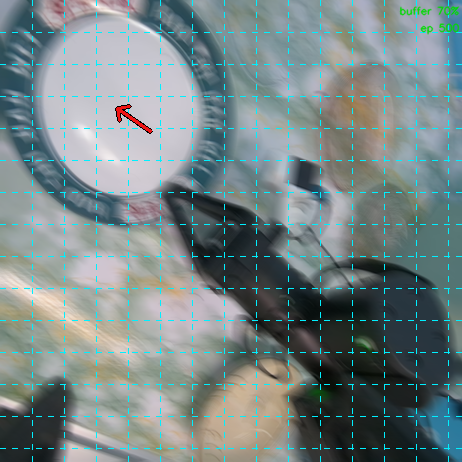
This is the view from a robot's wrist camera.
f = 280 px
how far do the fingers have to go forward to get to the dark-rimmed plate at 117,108 20.0 cm or so.
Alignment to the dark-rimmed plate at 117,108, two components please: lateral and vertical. Just 7.2 cm left and 7.0 cm up.
